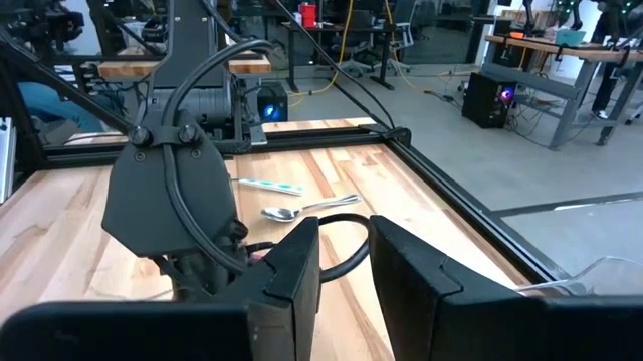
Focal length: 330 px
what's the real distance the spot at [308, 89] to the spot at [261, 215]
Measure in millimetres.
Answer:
3841 mm
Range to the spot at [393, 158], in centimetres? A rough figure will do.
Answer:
73 cm
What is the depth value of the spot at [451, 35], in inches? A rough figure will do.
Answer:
203 in
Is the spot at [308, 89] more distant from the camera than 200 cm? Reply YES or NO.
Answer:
YES
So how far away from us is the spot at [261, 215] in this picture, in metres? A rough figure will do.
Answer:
0.53 m
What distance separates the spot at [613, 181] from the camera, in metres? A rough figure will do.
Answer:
2.50 m
